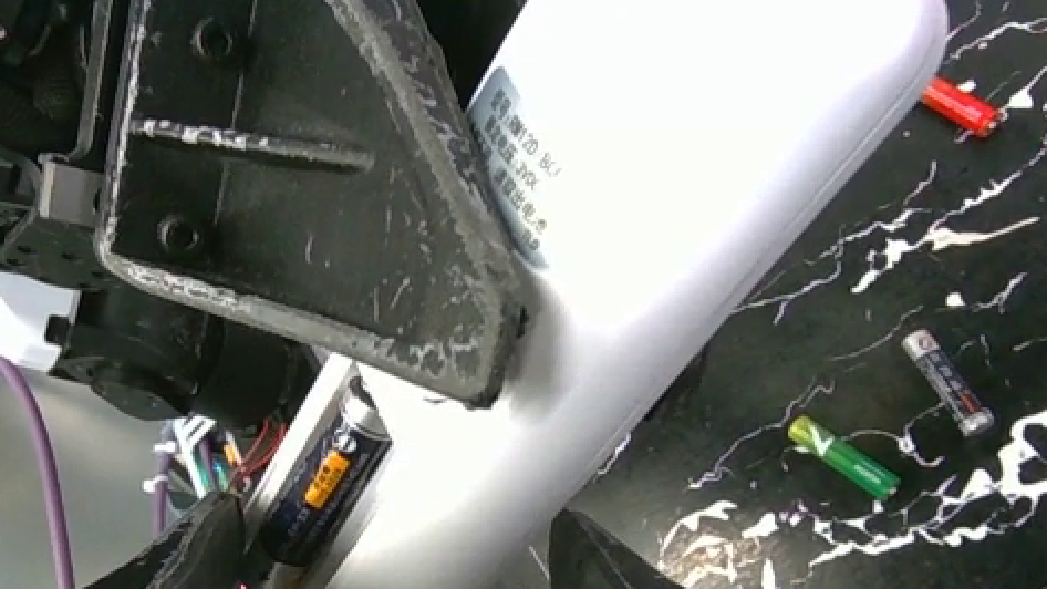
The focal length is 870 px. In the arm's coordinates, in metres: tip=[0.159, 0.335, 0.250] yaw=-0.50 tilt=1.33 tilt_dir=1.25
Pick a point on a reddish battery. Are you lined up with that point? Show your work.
Reddish battery: pixel (946, 100)
Spot straight below the gripper: (410, 534)
Gap right in the picture ≈ 0.101 m
Gap up in the picture ≈ 0.205 m
Picture right, in the arm's axes = (cos(yaw), sin(yaw)) = (cos(-0.50), sin(-0.50)) = (0.878, -0.479)
Picture up, in the arm's axes = (-sin(yaw), cos(yaw)) = (0.479, 0.878)
Move = gap right × picture right + gap up × picture up = 0.101 × (0.878, -0.479) + 0.205 × (0.479, 0.878) = (0.187, 0.132) m
New position = tip + move = (0.159, 0.335) + (0.187, 0.132) = (0.346, 0.467) m
Length of the move = √(0.187² + 0.132²) = 0.229 m
Lined up (within 0.02 m)? 0.229 ≥ 0.02, so no
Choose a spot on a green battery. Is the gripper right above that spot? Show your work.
Green battery: pixel (877, 479)
Spot straight below the gripper: (410, 534)
Gap right in the picture ≈ 0.047 m
Gap up in the picture ≈ 0.062 m
Picture right, in the arm's axes = (cos(yaw), sin(yaw)) = (cos(-0.50), sin(-0.50)) = (0.878, -0.479)
Picture up, in the arm's axes = (-sin(yaw), cos(yaw)) = (0.479, 0.878)
Move = gap right × picture right + gap up × picture up = 0.047 × (0.878, -0.479) + 0.062 × (0.479, 0.878) = (0.071, 0.032) m
New position = tip + move = (0.159, 0.335) + (0.071, 0.032) = (0.230, 0.367) m
Length of the move = √(0.071² + 0.032²) = 0.078 m
Lined up (within 0.02 m)? 0.078 ≥ 0.02, so no
